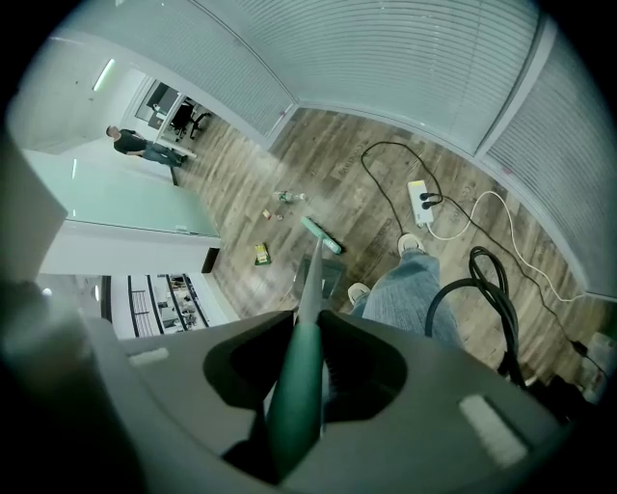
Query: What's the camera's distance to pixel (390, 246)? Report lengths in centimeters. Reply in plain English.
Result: The distance between the lens and pixel (390, 246) is 61.2 cm.
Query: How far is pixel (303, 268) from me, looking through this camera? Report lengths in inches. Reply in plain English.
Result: The z-distance from the camera to pixel (303, 268) is 32.0 in.
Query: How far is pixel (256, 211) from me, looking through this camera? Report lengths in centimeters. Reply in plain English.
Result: Pixel (256, 211) appears at a camera distance of 102.2 cm.
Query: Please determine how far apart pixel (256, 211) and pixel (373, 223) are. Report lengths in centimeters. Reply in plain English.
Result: The distance from pixel (256, 211) to pixel (373, 223) is 79.1 cm.
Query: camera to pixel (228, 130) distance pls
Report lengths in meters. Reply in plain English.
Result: Seen from the camera, pixel (228, 130) lies at a depth of 1.465 m.
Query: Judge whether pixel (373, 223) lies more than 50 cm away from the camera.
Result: Yes.
